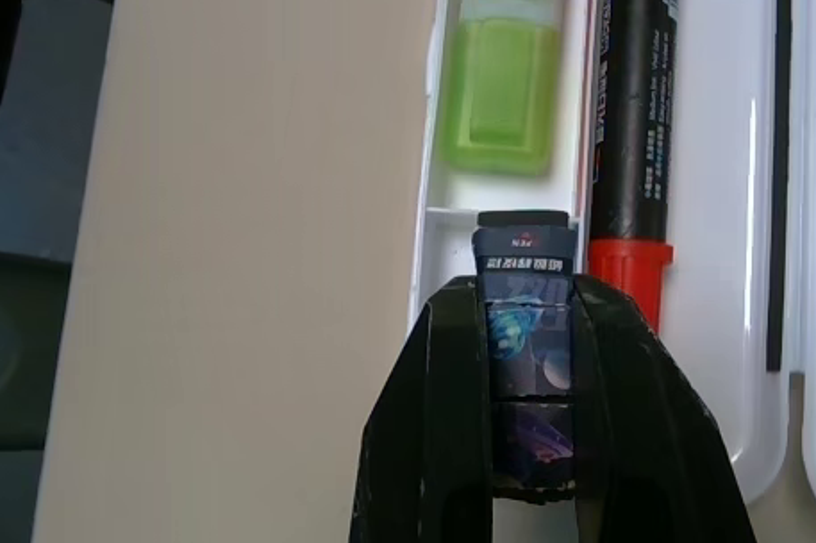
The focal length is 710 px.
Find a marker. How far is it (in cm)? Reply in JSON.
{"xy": [631, 252], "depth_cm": 15.9}
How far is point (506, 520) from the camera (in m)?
0.166
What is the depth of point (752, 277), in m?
0.168
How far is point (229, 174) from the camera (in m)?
0.183
